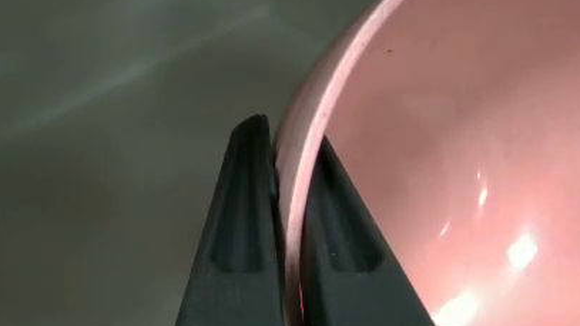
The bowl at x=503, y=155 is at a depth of 17 centimetres.
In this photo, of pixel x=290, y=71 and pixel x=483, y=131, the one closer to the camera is pixel x=483, y=131.
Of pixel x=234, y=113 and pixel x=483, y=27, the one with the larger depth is pixel x=234, y=113.
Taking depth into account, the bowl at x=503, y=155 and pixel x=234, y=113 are 31 centimetres apart.
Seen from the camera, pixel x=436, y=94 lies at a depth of 15 centimetres.
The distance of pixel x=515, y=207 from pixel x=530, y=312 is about 4 centimetres.
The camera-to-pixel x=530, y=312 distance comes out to 17 centimetres.
